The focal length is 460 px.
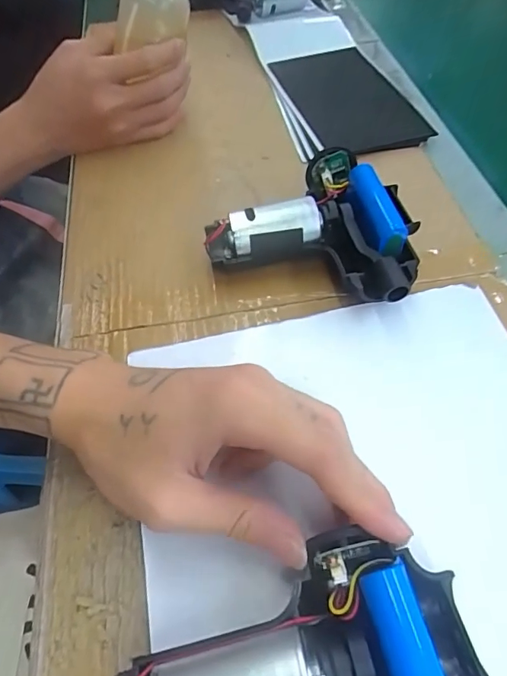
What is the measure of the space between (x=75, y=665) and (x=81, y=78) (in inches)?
15.06

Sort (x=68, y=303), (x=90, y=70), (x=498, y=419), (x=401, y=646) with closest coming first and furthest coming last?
(x=401, y=646) → (x=498, y=419) → (x=68, y=303) → (x=90, y=70)

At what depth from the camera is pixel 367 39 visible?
521 millimetres

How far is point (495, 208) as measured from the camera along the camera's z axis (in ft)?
1.151

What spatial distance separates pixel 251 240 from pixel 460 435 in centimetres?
18.2

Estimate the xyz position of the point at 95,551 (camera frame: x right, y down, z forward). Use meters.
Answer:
(-0.077, 0.104, 0.224)

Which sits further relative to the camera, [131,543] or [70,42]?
[70,42]

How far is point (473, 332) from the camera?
0.915 ft

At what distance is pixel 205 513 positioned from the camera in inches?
7.50

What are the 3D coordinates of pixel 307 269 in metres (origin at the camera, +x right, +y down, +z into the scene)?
(0.036, -0.047, 0.311)

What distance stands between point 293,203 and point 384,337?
0.345ft

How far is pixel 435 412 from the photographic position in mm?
294

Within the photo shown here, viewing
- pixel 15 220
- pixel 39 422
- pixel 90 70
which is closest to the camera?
pixel 39 422

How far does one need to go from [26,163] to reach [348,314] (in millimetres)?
309

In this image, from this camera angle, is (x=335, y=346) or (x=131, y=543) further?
(x=335, y=346)

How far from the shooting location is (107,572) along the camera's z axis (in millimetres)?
220

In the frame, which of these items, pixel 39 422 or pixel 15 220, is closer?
pixel 39 422

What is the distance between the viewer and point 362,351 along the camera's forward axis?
29.5cm

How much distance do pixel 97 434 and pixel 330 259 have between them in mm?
185

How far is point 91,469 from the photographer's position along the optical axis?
8.00 inches

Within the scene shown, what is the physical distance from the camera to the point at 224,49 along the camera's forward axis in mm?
507

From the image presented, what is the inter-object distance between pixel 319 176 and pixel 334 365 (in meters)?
0.136

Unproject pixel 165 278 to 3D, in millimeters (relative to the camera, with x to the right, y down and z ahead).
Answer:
(-61, -41, 318)
